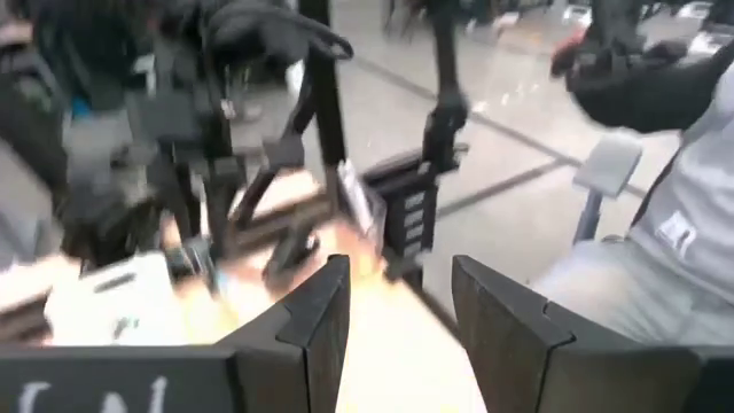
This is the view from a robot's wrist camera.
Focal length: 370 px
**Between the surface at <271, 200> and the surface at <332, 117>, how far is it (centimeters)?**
23

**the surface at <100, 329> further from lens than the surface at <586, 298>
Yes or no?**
No

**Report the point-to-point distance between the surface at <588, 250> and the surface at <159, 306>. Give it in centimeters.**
84

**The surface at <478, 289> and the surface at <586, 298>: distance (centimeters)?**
79

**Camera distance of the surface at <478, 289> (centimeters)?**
9

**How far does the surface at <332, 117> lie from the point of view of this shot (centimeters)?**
58

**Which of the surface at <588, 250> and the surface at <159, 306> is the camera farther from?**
surface at <588, 250>

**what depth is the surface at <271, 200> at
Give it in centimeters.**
73

